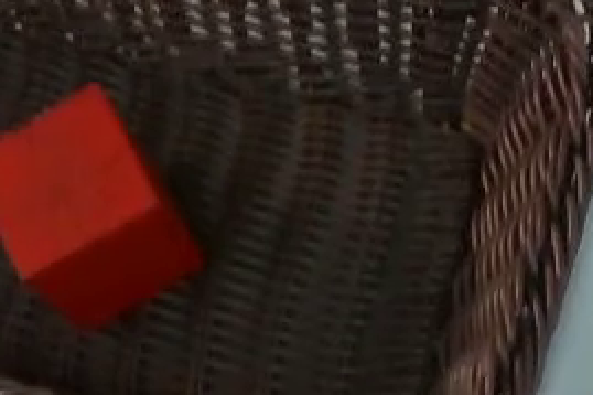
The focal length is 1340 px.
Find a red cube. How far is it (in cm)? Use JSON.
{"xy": [93, 232], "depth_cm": 40.4}
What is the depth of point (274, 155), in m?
0.470
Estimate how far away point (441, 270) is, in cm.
44.4
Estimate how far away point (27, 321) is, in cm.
45.7
